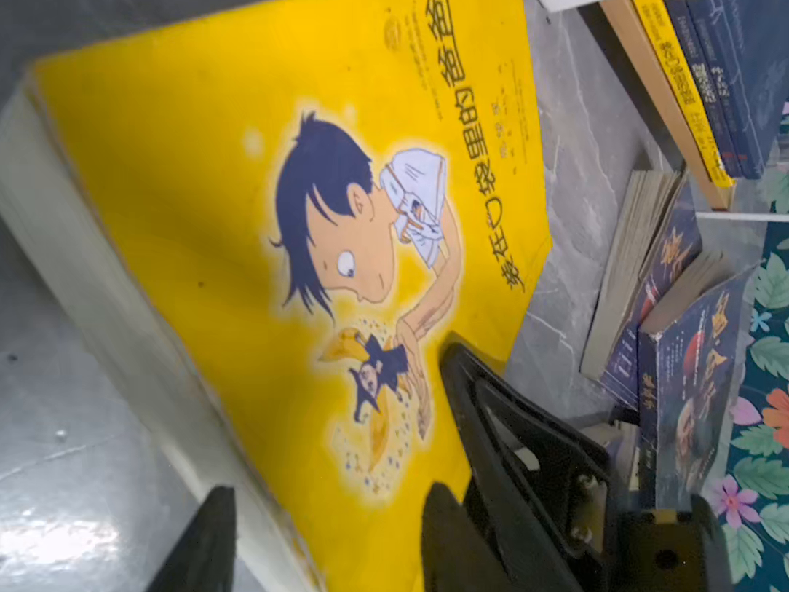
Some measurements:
Q: If the yellow cartoon book seen at x=261, y=179 is tapped gently on its right side as the camera sees it, so it shifts a bit, are the navy book seen at x=761, y=3 and the yellow cartoon book seen at x=261, y=179 closer together or further apart afterwards?
A: further apart
Q: Suppose the gripper picks items starting from the bottom of the frame and working up. Which of the yellow cartoon book seen at x=261, y=179 or the yellow label seen at x=649, y=3 does it pick second?
A: the yellow label
Q: Consider two claims. First: the yellow label seen at x=649, y=3 is farther from the lens than the yellow cartoon book seen at x=261, y=179. Second: the yellow cartoon book seen at x=261, y=179 is farther from the lens than the yellow label seen at x=649, y=3. Which one is wrong, the second claim or the first claim?
A: the second claim
Q: At a constant speed, which of the yellow cartoon book seen at x=261, y=179 or the yellow label seen at x=649, y=3 would the camera reach sooner if heading straight for it?
A: the yellow cartoon book
Q: Cropping in from just one edge, from which edge, bottom or top, would the yellow cartoon book seen at x=261, y=179 survive longer than the navy book seen at x=761, y=3?
A: top
Q: If the yellow cartoon book seen at x=261, y=179 started tipping sideways toward the navy book seen at x=761, y=3, which side of the yellow cartoon book seen at x=261, y=179, left or right as the camera sees it, would need a brace?
A: right
